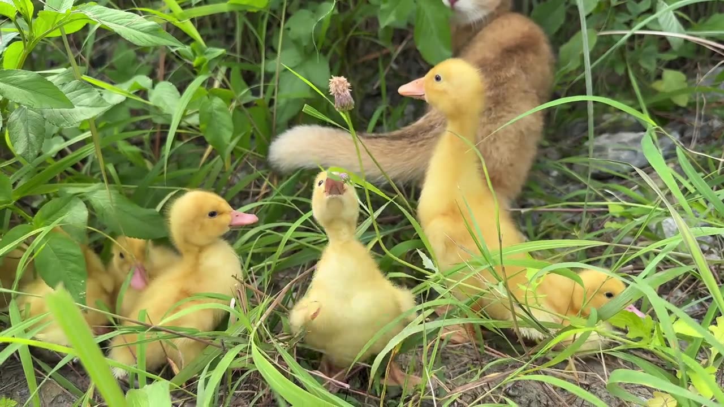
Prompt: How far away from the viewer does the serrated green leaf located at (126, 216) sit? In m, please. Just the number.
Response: 0.593

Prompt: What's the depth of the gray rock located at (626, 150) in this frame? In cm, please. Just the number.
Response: 76.2

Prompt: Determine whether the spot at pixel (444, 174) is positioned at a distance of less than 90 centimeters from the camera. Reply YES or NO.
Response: YES

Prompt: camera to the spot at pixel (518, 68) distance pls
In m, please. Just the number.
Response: 0.682

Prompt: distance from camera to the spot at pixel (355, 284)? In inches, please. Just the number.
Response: 20.2

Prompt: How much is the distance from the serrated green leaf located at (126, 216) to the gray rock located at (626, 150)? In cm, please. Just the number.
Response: 40.2

